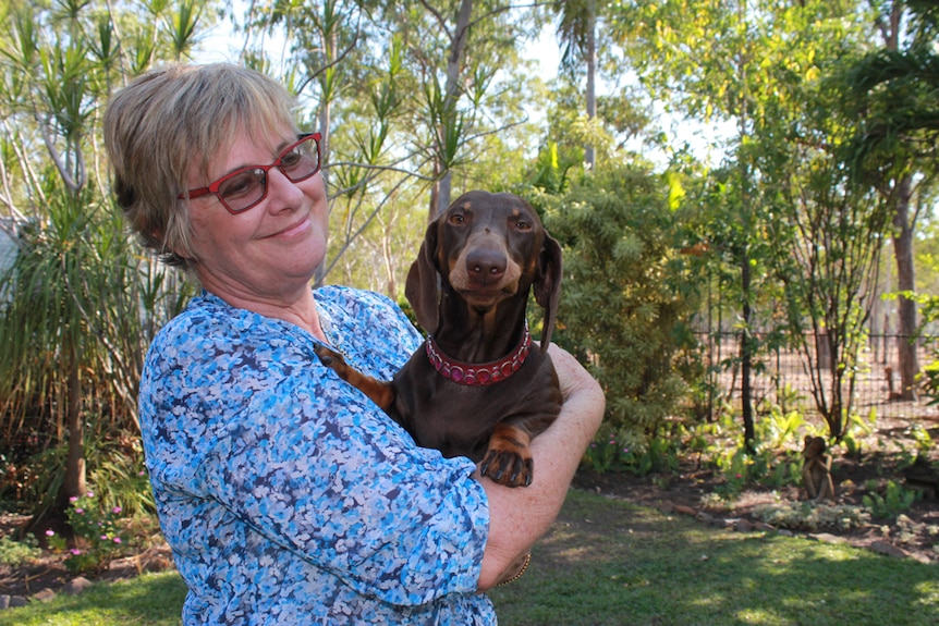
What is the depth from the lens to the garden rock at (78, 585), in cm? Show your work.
Edge pixels: (65, 593), (87, 578)
True size across the line of sight ≈ 14.4 cm
Size in pixels = √((87 - 65)² + (593 - 578)²) = 27 px
Focal length ≈ 800 px
Distance = focal length · true size / size in pixels = 800 · 14.4 / 27 = 426.7 cm
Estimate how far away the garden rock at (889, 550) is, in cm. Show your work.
Edge pixels: (868, 545), (907, 556)
True size across the line of sight ≈ 25.2 cm
Size in pixels = √((907 - 868)² + (556 - 545)²) = 41 px
Distance = focal length · true size / size in pixels = 800 · 25.2 / 41 = 491.7 cm
